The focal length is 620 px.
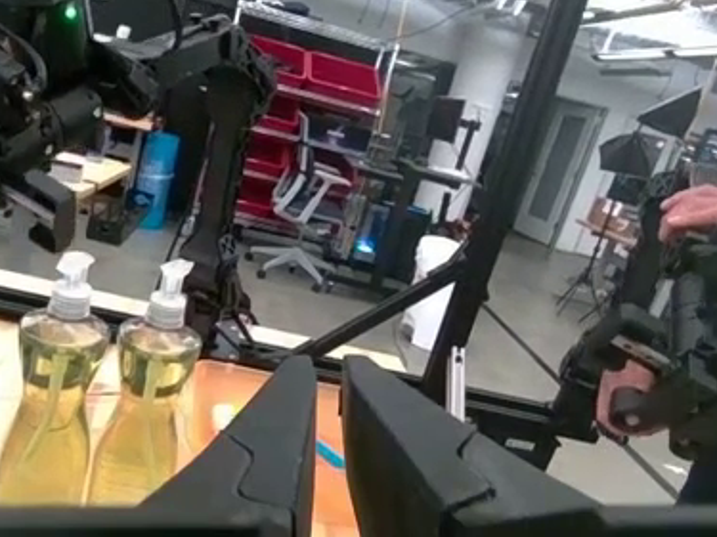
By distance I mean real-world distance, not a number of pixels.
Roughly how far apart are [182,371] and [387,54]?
4.73 m

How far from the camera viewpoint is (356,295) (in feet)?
14.26

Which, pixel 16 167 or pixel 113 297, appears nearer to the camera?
pixel 16 167

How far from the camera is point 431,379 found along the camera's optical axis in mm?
943

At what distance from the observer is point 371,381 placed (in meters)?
0.10

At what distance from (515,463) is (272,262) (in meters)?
4.27

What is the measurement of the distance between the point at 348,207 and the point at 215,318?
11.832 ft

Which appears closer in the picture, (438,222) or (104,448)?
(104,448)

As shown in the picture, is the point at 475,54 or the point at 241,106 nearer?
the point at 241,106

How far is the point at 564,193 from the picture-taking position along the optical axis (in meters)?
5.75

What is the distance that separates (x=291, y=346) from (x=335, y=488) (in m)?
0.33

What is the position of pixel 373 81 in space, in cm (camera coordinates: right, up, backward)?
(9.8, 138.7, -467.1)

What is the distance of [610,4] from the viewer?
17.765ft

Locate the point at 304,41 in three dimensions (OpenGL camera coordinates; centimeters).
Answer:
(-40.9, 169.3, -462.6)

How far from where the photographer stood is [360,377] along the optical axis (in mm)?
96

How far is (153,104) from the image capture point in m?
0.54

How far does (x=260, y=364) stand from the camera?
0.89m

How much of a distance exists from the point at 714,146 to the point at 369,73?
3063mm

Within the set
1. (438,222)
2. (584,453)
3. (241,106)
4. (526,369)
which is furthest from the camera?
(438,222)

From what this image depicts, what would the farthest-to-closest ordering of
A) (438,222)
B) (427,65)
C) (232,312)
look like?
(427,65)
(438,222)
(232,312)

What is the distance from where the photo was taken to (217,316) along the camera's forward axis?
2.866 ft

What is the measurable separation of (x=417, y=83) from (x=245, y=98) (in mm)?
4373

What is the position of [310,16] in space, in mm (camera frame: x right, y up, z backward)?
(-371, 1902, -4689)
